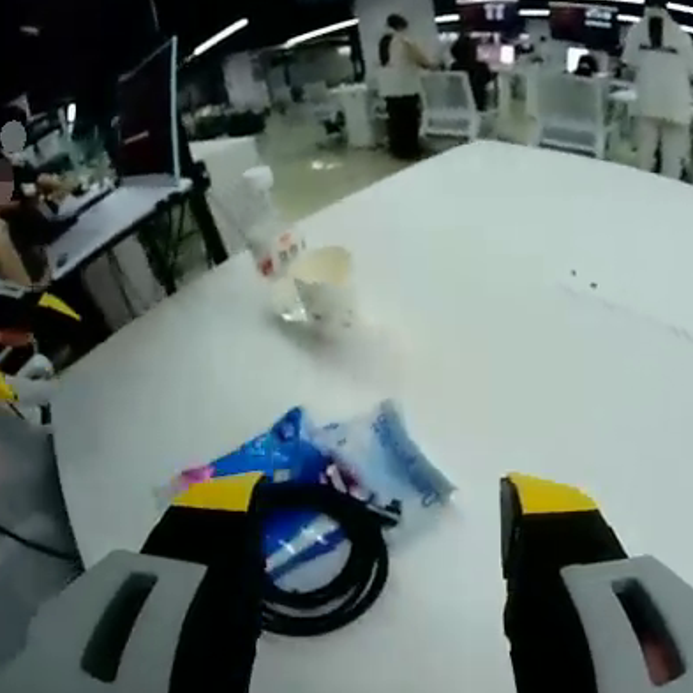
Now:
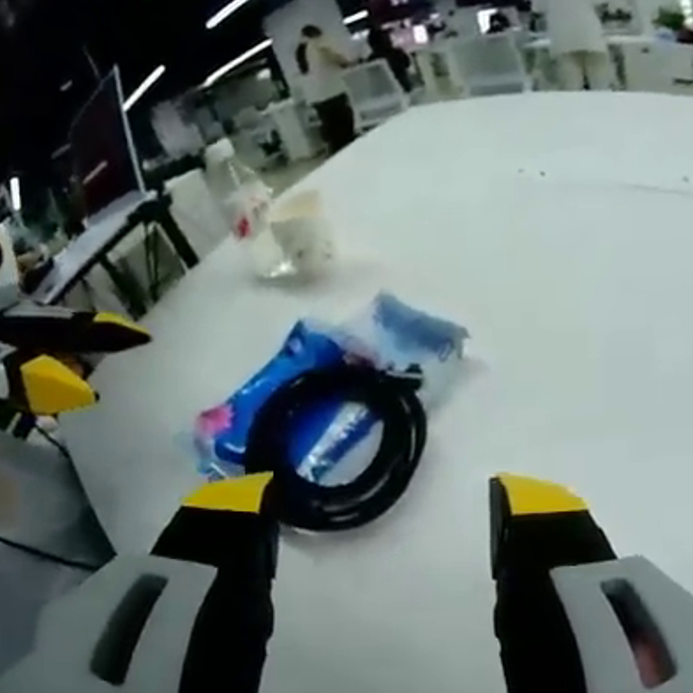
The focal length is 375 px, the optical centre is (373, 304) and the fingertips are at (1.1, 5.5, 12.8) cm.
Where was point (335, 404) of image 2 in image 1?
[310, 512]
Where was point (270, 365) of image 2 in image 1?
[260, 439]
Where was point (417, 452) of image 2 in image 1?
[376, 588]
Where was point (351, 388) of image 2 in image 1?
[328, 505]
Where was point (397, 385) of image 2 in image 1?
[374, 517]
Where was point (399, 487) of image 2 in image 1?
[352, 612]
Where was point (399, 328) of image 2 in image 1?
[394, 453]
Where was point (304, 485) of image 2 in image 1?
[269, 580]
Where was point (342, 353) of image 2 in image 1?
[329, 464]
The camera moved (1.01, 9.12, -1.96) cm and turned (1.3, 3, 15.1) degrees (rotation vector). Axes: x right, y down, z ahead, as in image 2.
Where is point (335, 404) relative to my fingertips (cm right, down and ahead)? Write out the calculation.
In image 1: (310, 512)
Lens distortion: too large to triangulate
Depth by eye ~ 24.1 cm
Right of the camera ~ -2.5 cm
Down from the camera ~ 6.6 cm
Offset = (right, down, depth) - fingertips = (-2.5, 6.6, 24.1) - (1.1, 5.5, 12.8) = (-3.6, 1.1, 11.3) cm
Between the fingers? no
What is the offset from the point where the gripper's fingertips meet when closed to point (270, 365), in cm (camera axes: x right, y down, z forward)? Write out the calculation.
In image 1: (260, 439)
Lens distortion: too large to triangulate
Depth by eye ~ 29.8 cm
Right of the camera ~ -8.5 cm
Down from the camera ~ 5.1 cm
Offset = (right, down, depth) - fingertips = (-8.5, 5.1, 29.8) - (1.1, 5.5, 12.8) = (-9.6, -0.4, 17.0) cm
Between the fingers? no
